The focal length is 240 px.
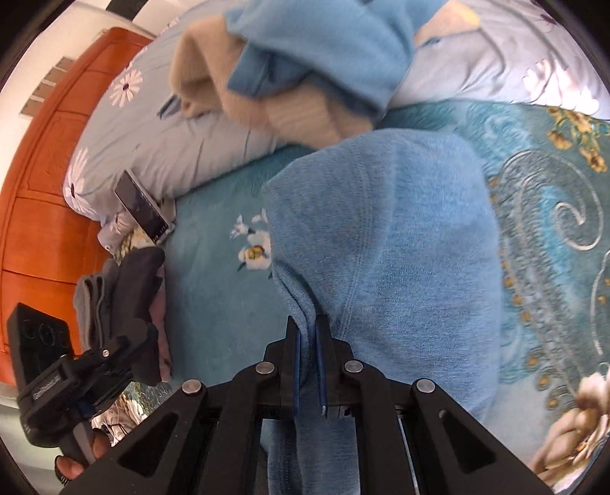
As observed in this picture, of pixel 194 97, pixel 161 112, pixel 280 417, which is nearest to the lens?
pixel 280 417

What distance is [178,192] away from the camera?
34.5cm

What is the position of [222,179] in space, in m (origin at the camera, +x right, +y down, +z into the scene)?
(-0.124, -0.122, 0.322)

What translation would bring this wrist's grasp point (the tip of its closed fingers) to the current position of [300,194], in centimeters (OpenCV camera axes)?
(-0.3, -7.6, 0.7)

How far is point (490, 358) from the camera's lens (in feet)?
0.35

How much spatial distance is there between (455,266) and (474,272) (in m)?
0.02

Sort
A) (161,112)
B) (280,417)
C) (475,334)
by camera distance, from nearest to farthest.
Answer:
(280,417), (475,334), (161,112)

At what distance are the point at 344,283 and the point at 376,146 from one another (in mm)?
85

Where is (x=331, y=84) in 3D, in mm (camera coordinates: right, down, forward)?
(19, -128, 133)

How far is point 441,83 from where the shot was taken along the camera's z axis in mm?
144

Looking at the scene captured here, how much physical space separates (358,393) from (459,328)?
9.5cm

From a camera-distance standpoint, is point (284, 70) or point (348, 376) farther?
point (284, 70)

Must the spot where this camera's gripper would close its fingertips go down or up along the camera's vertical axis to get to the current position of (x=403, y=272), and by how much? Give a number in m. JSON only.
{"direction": "up", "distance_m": 0.030}

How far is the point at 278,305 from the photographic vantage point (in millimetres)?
235

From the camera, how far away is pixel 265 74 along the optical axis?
0.12 metres

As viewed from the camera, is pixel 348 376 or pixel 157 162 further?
pixel 157 162

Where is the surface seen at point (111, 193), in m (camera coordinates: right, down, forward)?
(-0.447, -0.157, 0.387)

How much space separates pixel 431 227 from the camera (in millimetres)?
130

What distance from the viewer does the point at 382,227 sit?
0.12 m

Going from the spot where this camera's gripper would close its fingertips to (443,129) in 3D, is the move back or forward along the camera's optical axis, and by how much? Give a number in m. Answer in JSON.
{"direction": "forward", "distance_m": 0.035}

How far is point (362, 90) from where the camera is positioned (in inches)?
4.84

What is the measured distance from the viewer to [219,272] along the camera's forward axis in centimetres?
29.2

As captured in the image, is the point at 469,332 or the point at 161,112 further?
the point at 161,112

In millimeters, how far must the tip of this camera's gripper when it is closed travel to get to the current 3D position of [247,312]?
144

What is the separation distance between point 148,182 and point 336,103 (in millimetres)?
359

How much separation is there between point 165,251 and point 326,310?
38.5 centimetres

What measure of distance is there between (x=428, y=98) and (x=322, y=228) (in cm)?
18.2
